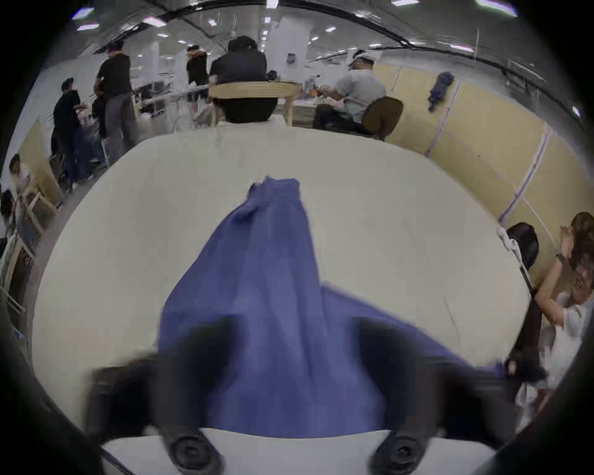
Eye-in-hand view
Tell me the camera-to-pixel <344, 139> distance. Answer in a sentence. The range from the camera to pixel <344, 139> is 76.6 centimeters.
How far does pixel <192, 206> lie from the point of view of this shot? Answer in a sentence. The distance between the lens and pixel <192, 206> is 32.5 centimeters.
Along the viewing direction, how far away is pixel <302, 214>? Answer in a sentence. Along the camera's viewing axis, pixel <302, 214> is 33.5 centimeters out.
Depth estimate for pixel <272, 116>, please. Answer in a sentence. In camera coordinates, pixel <272, 116> has a depth of 114.0 centimeters.
